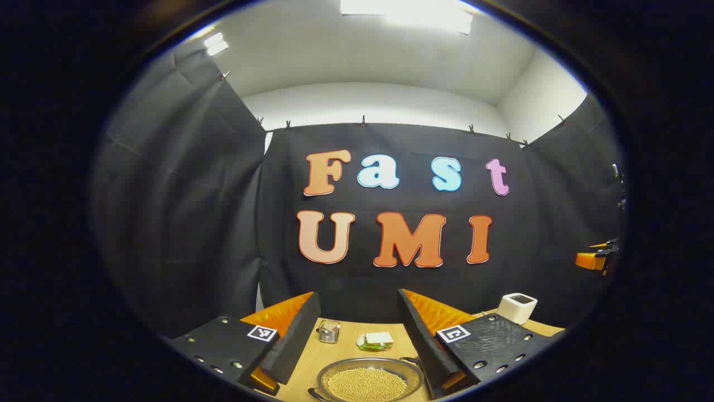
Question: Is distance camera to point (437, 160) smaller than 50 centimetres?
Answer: No.

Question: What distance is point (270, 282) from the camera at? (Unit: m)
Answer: 0.856 metres.

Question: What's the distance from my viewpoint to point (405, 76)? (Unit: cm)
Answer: 136.4 centimetres.

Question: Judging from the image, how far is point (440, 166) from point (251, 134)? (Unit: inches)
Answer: 46.3 inches.

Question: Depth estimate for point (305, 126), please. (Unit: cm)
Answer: 115.3 centimetres.

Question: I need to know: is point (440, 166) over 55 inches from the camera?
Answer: No.

